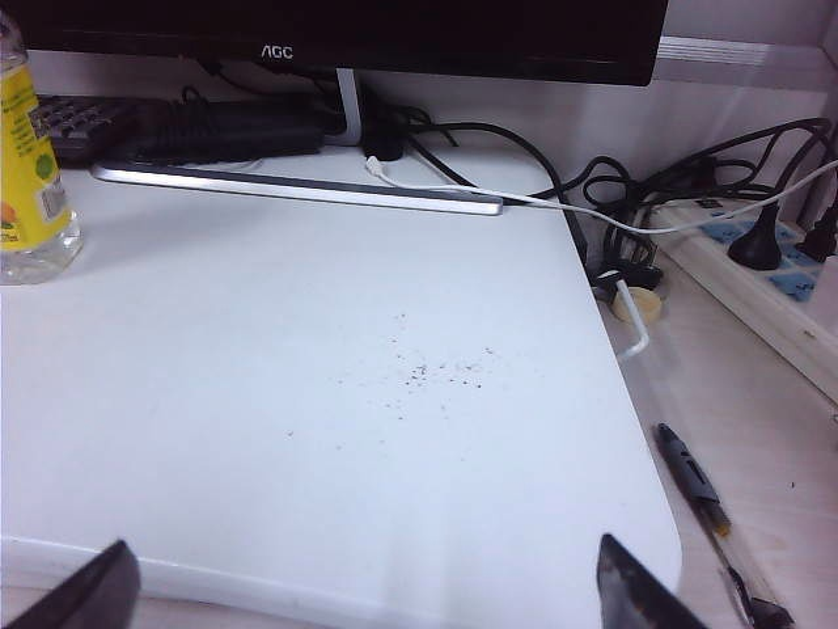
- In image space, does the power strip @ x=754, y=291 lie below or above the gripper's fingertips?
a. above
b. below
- a.
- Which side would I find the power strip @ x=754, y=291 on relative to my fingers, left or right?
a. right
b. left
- a.
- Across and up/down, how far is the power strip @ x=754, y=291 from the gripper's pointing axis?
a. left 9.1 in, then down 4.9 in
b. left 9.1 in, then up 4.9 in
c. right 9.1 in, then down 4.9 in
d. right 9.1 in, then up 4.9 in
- c.
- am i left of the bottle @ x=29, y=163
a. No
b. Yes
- a.
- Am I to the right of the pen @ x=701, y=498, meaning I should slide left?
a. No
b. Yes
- a.
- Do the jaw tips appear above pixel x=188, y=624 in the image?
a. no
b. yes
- b.
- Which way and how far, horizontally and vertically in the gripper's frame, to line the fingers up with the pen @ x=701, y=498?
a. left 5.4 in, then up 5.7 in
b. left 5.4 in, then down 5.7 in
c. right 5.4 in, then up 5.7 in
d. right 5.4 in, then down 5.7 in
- d.
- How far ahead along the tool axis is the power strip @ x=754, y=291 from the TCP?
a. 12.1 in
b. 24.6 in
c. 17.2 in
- a.
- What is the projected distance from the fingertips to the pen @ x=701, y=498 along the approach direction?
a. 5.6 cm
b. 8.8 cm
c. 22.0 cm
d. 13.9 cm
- d.
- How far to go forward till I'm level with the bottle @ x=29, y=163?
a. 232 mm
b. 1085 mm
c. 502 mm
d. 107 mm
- a.
